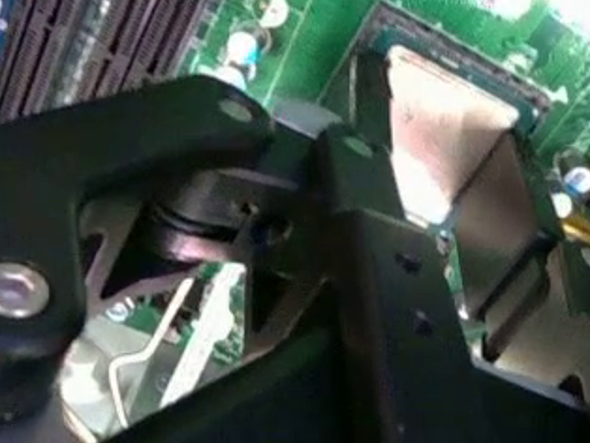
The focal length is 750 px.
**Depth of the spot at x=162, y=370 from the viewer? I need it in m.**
Roughly 0.201 metres from the viewpoint.

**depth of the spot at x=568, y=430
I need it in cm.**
Roughly 8.8 centimetres from the viewpoint.

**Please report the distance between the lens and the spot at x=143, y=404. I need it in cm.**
19.9 centimetres from the camera.

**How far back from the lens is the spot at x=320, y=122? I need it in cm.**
12.3 centimetres.

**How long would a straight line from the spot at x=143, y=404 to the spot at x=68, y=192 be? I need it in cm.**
They're about 12.8 centimetres apart.

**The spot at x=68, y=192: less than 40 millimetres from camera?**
no

